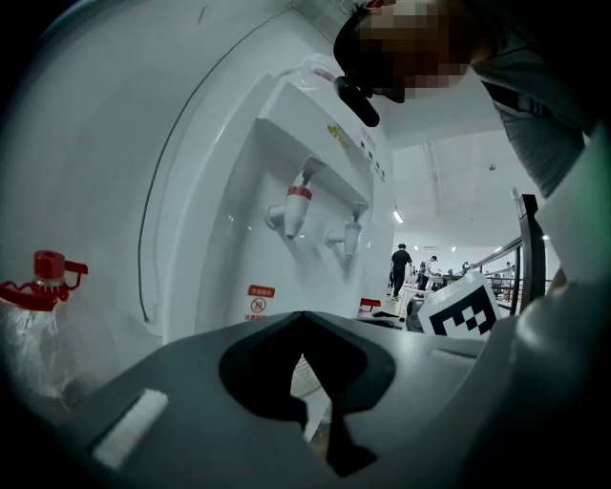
how far the blue tap at (352, 234) from the red tap at (297, 205)
(in inches)
=> 4.2 inches
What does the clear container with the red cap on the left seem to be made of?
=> It seems to be made of transparent plastic.
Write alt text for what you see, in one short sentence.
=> A fisheye view past dark gripper jaws shows a white dispenser with two taps, a person leaning in at the top right and a bright room behind.
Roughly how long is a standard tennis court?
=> A standard tennis court is about 23.8 metres (78 feet) long.
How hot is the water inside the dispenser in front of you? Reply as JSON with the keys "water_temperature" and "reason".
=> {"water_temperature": null, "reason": "I can't tell the water's temperature from a photo."}
